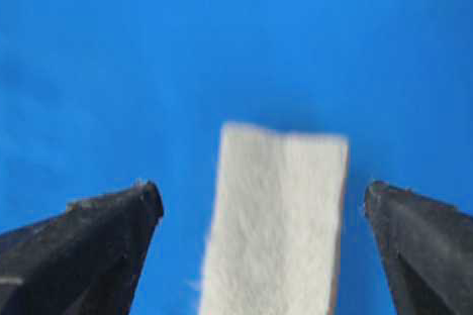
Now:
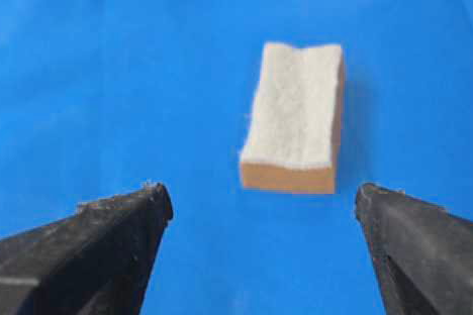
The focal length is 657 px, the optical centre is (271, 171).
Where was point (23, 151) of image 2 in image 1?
out of view
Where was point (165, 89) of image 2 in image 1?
[67, 169]
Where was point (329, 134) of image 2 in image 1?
out of view
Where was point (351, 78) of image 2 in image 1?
[359, 167]
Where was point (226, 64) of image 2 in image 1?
[165, 123]
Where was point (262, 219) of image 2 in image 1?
out of view
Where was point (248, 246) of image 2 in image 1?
out of view
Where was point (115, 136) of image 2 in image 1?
out of view
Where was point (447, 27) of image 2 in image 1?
out of view
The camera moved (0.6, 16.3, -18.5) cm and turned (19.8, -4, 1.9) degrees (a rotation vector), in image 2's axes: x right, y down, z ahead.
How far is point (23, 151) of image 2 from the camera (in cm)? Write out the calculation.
Same point in image 1: out of view, so can't triangulate
Depth ~ 44.3 cm
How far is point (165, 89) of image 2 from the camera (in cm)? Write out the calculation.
Same point in image 1: (67, 169)
Lens distortion: small
Without the rotation = (67, 169) rotated by (-19.8, 4, -1.9) degrees = (110, 410)
Disparity in y = 410 - 89 = 321 px
Pixels from centre = 410 - 171 = 239 px
Depth = (focal length * move down - pixels from centre * move ahead) / disparity = (657 * 16.3 - 239 * (-18.5)) / 321 = (10709.1 - (-4421.5)) / 321 = 15130.6 / 321 = 47.1 cm
